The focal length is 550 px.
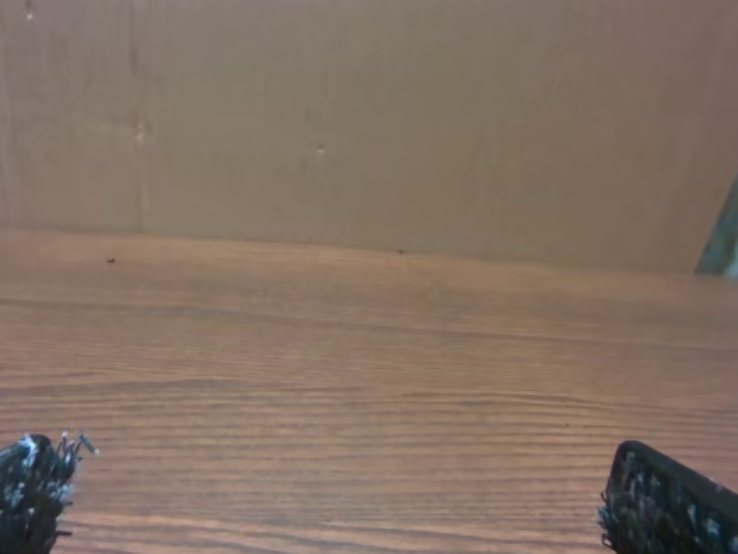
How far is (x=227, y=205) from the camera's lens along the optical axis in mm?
607

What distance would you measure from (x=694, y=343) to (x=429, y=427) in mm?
305

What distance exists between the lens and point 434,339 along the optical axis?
1.589 ft

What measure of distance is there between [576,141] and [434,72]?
6.97 inches

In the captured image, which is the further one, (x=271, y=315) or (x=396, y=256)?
(x=396, y=256)

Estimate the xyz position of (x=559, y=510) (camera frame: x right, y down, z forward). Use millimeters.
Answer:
(112, 138, 332)

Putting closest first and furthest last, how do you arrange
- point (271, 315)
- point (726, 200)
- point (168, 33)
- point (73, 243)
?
point (271, 315) < point (168, 33) < point (73, 243) < point (726, 200)

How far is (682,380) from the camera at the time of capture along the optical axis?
47.0 cm

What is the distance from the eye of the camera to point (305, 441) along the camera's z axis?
1.169ft

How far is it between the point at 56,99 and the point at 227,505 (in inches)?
18.16

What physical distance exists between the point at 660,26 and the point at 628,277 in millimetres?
270

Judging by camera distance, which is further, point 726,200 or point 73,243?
point 726,200

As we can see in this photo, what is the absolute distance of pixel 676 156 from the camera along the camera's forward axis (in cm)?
62.4

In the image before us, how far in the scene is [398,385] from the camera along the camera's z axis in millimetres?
419

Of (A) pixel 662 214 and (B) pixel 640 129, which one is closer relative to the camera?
(B) pixel 640 129

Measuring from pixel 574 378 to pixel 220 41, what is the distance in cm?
45.4

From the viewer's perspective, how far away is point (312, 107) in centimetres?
57.0

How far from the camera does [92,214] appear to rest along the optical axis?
23.54 inches

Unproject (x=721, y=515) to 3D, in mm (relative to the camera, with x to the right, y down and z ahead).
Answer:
(45, 30, 72)

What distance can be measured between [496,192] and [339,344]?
0.924 ft

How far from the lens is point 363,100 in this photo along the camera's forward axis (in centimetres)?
57.1

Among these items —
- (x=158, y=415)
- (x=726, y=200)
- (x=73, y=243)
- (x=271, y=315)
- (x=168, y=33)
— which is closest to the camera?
(x=158, y=415)

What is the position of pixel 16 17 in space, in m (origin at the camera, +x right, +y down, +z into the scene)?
(-0.344, -0.253, 0.510)
